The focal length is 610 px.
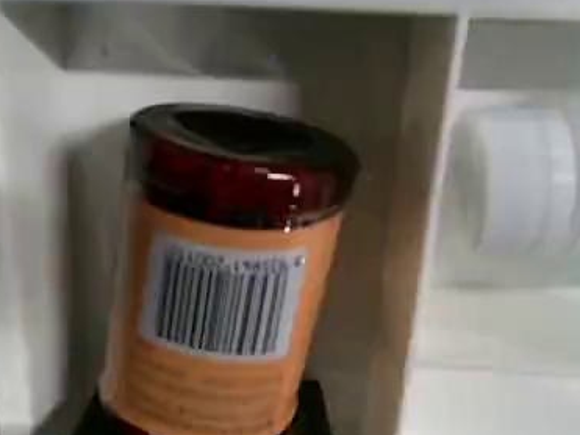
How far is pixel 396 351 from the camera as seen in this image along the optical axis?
0.14 meters

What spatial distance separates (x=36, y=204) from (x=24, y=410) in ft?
0.15

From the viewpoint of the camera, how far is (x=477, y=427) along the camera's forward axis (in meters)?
0.17

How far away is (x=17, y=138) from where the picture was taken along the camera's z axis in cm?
11.4

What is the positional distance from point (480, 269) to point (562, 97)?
43 mm

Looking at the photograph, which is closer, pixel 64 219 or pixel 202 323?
pixel 202 323

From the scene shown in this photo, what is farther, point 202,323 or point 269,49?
point 269,49

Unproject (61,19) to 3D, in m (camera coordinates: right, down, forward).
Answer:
(-0.050, -0.043, 0.128)

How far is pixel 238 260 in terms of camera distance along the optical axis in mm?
103

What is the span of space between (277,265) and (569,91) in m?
0.07

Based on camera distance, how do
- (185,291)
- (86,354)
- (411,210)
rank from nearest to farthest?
1. (185,291)
2. (411,210)
3. (86,354)

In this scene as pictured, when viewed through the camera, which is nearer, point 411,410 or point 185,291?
point 185,291

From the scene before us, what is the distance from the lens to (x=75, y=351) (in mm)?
153

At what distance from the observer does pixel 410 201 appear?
127mm

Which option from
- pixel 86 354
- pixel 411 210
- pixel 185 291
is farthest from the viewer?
pixel 86 354

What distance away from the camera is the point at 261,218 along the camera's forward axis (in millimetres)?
100

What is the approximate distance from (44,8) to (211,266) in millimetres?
63

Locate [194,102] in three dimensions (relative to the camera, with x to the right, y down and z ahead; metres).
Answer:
(-0.022, -0.027, 0.139)

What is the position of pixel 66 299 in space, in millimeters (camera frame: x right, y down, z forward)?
(-55, 20, 145)

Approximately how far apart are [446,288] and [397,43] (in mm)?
60

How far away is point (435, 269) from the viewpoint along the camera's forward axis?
148 millimetres

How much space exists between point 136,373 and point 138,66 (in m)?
0.07

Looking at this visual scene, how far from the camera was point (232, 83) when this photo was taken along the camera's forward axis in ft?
0.45
